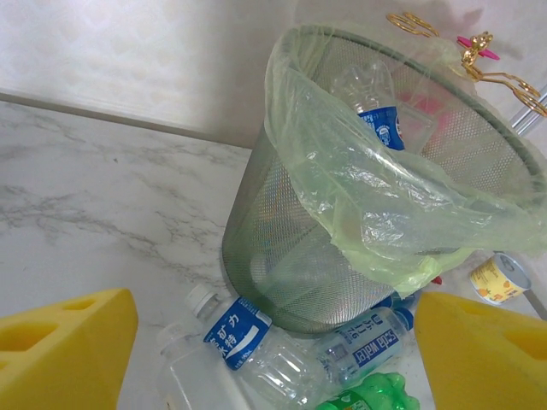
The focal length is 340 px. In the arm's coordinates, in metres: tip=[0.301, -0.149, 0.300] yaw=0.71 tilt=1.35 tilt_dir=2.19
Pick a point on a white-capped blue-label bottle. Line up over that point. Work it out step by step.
White-capped blue-label bottle: pixel (240, 331)
Going straight down, the gripper lands: below the image
Offset right in the image ~ 0.054 m
Offset up in the image ~ 0.103 m
Image right, in the arm's axes = (cos(yaw), sin(yaw)) = (cos(0.71), sin(0.71)) = (0.758, 0.652)
Image up, in the arm's axes = (-sin(yaw), cos(yaw)) = (-0.652, 0.758)
Move = offset right * image right + offset up * image up = 0.054 * (0.758, 0.652) + 0.103 * (-0.652, 0.758) = (-0.026, 0.113) m
Target = tip + move = (0.301, -0.149) + (-0.026, 0.113) = (0.275, -0.036) m
Distance to move = sqrt((-0.026)**2 + 0.113**2) = 0.116 m
Already lined up (within 0.02 m)? 0.116 >= 0.02, so no
